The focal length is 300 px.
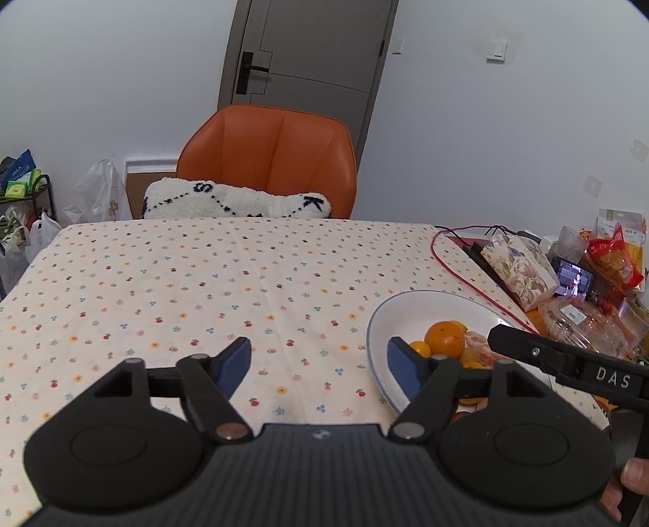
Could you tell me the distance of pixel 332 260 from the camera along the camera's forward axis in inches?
16.48

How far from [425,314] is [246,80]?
1512 mm

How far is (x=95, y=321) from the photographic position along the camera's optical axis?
0.234 metres

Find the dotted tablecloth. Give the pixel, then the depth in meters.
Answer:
[203, 292], 0.310 meters

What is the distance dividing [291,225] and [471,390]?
0.429 metres

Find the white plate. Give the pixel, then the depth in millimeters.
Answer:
(379, 324), 272 millimeters

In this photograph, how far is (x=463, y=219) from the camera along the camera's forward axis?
1093 mm

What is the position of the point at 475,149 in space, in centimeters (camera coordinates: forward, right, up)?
(99.4, 59.6, 47.2)

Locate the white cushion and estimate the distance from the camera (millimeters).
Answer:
(237, 201), 692 millimeters

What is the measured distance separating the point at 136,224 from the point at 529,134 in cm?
111.2

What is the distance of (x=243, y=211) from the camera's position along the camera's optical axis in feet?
2.275

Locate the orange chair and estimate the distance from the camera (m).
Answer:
(276, 150), 0.768 m

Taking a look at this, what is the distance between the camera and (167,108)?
123.9 centimetres

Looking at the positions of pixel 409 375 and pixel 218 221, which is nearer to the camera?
pixel 409 375

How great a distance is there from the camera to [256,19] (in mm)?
1108

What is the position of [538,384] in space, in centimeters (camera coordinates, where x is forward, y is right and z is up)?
(7.3, 6.9, -3.6)

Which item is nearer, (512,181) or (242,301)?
(242,301)

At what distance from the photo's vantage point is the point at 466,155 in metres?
1.038

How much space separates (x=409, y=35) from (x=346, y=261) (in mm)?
1553

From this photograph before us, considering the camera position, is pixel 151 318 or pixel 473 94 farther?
pixel 473 94

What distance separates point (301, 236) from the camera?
1.514 feet

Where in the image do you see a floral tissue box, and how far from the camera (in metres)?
[519,268], 0.418 metres

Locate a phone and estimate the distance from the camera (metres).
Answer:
[576, 280], 0.475 metres
